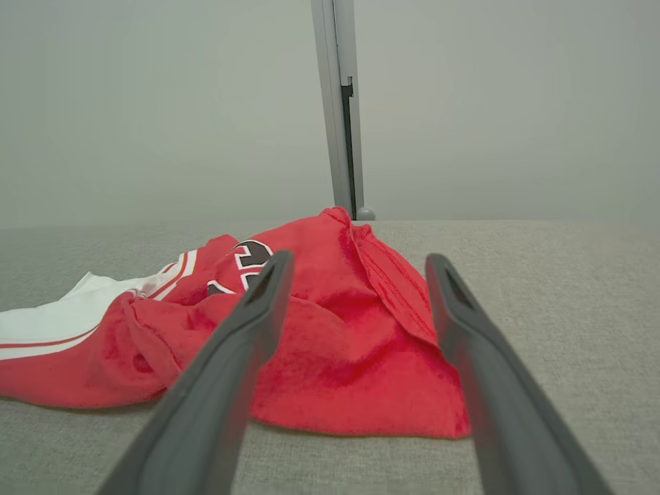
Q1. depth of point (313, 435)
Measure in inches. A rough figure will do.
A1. 8 inches

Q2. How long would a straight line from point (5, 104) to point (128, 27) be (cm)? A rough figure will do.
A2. 37 centimetres

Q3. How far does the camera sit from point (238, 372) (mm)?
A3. 71 millimetres

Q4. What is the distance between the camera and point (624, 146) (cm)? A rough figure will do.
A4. 53 centimetres

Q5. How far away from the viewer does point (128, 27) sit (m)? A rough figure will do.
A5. 0.61 metres

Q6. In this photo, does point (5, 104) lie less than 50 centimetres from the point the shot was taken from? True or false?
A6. false

